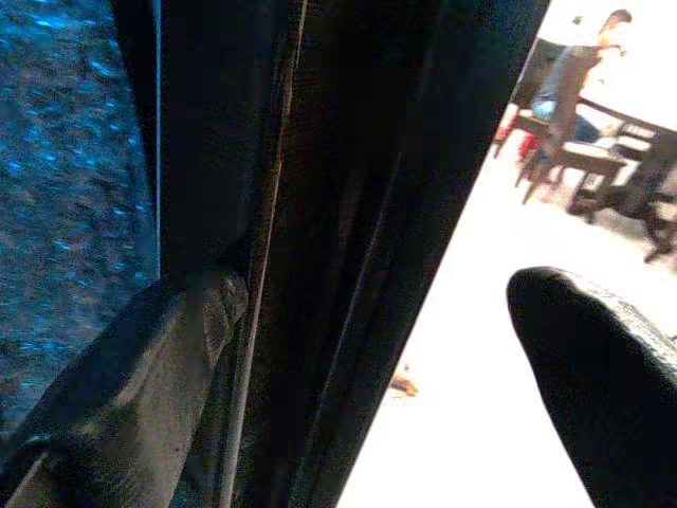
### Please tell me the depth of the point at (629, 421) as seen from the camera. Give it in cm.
The depth is 6.5 centimeters.

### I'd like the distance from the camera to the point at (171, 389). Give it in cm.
The point at (171, 389) sits about 6.5 centimeters away.

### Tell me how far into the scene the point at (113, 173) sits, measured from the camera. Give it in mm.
About 97 millimeters.

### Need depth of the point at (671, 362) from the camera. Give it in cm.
Roughly 6.3 centimeters from the viewpoint.

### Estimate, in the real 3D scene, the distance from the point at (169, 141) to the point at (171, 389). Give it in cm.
4.9 centimeters

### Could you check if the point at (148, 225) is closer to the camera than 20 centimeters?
Yes.

